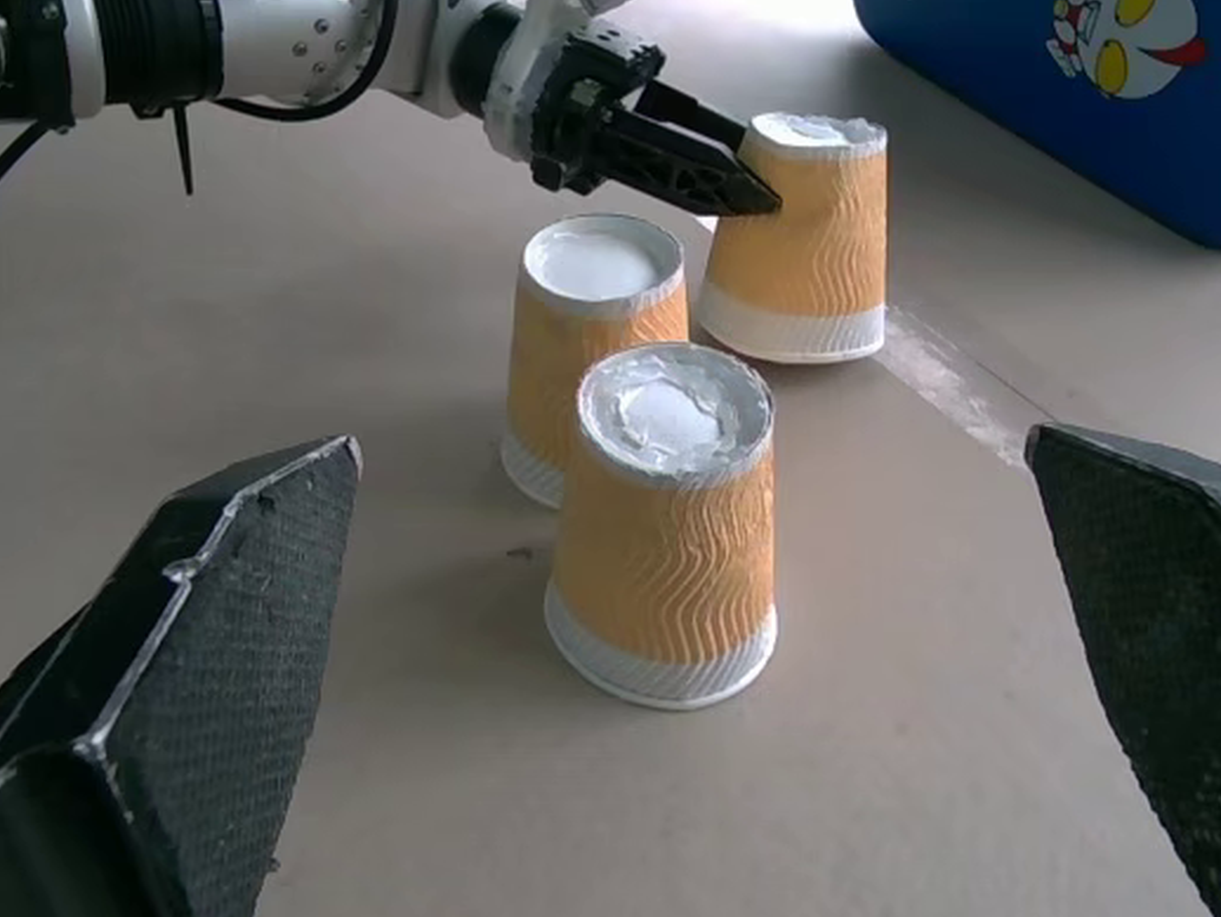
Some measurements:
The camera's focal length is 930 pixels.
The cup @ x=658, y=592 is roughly 58 mm across.
